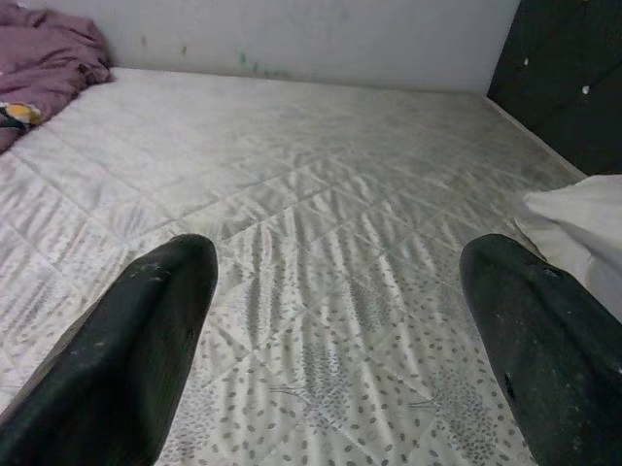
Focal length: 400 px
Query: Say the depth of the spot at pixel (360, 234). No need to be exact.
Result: 66 cm
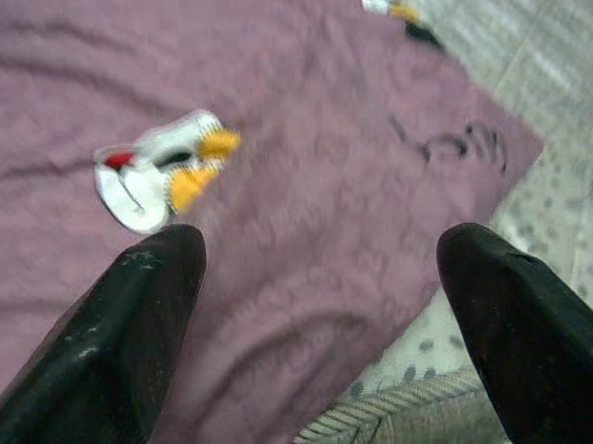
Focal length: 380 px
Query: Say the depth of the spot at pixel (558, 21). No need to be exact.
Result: 49 cm
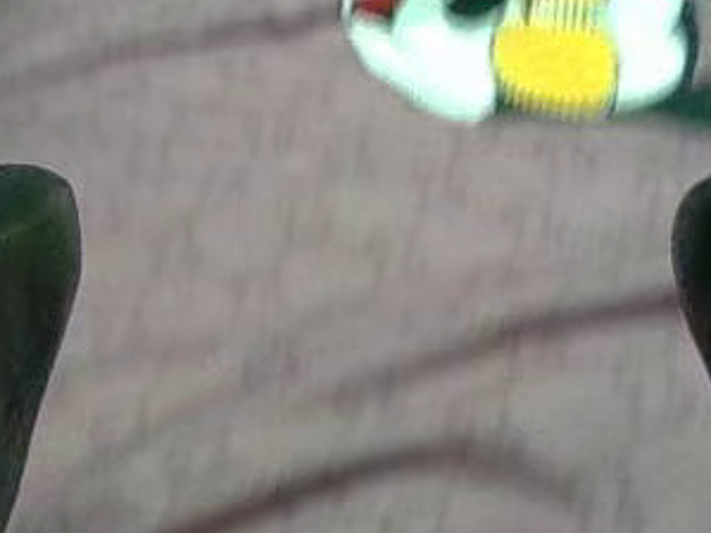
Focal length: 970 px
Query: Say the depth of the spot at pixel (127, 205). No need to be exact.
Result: 24 cm
